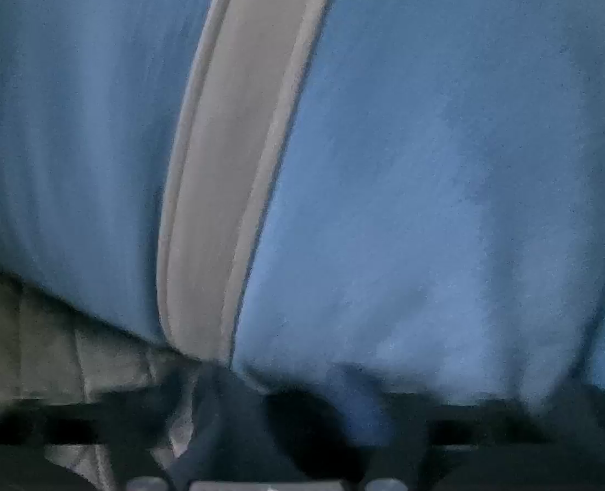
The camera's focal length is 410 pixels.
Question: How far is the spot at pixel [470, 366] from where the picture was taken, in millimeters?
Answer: Approximately 158 mm.

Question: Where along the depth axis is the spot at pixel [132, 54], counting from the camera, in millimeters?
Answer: Roughly 144 mm from the viewpoint.

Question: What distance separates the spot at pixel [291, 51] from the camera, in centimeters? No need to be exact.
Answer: The camera is 14 cm from the spot at pixel [291, 51].

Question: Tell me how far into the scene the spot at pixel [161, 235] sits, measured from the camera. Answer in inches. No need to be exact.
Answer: Around 7 in.

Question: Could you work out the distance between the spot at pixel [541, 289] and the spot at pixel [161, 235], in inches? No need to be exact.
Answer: About 6 in, straight-line.

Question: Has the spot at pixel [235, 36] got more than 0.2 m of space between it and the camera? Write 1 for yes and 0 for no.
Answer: 0

